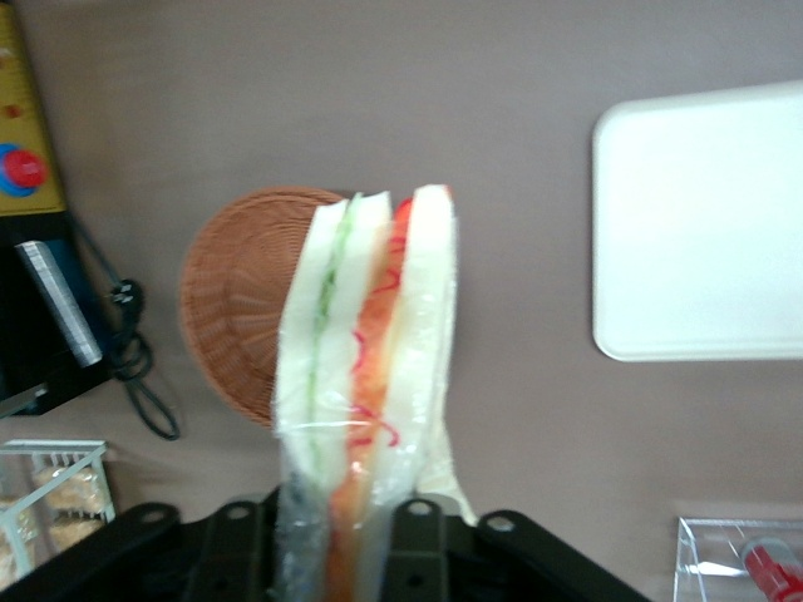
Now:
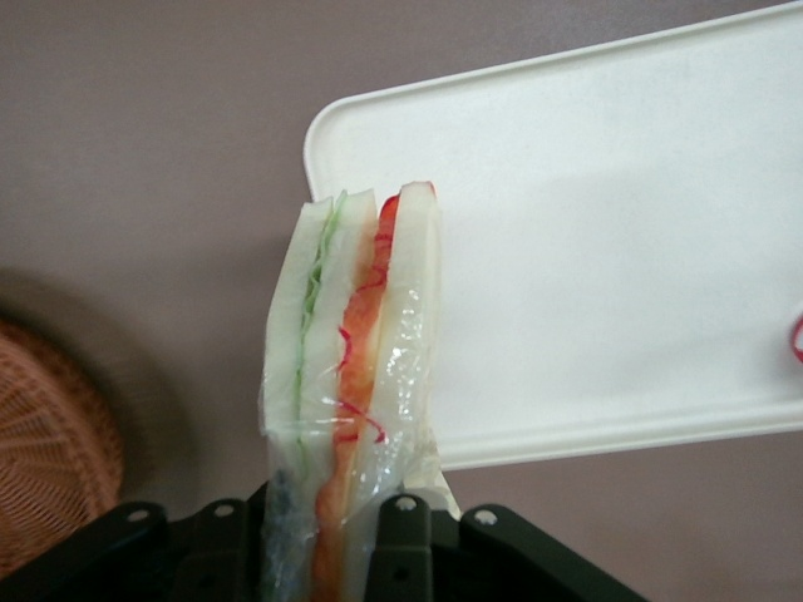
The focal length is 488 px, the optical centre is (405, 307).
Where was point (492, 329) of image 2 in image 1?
[698, 263]
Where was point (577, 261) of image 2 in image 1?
[768, 222]
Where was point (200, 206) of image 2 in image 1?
[517, 161]
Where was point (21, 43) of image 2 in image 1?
[433, 51]
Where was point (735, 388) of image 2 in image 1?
out of view
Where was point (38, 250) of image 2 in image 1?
[398, 179]
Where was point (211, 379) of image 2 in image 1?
[490, 280]
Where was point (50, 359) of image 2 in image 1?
hidden
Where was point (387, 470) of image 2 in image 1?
moved
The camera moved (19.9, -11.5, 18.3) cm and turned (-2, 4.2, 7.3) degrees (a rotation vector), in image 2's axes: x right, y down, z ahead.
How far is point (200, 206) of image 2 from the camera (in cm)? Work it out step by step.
Match in image 1: (517, 161)
Lens distortion: small
With the camera's turn undone = (517, 161) rotated by (2, -4.2, -7.3) degrees = (461, 133)
Disparity in x = 461 - 200 = 261 px
Pixels from centre = 461 - 405 = 56 px
Depth = (focal length * move right - pixels from centre * move ahead) / disparity = (488 * 19.9 - 56 * 18.3) / 261 = (9711.2 - 1024.8) / 261 = 8686.4 / 261 = 33.3 cm
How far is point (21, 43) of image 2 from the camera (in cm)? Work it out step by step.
Match in image 1: (433, 51)
Lens distortion: small
With the camera's turn undone = (433, 51) rotated by (2, -4.2, -7.3) degrees = (363, 29)
Disparity in x = 363 - 21 = 342 px
Pixels from centre = 363 - 405 = -42 px
Depth = (focal length * move right - pixels from centre * move ahead) / disparity = (488 * 19.9 - (-42) * 18.3) / 342 = (9711.2 - (-768.6)) / 342 = 10479.8 / 342 = 30.6 cm
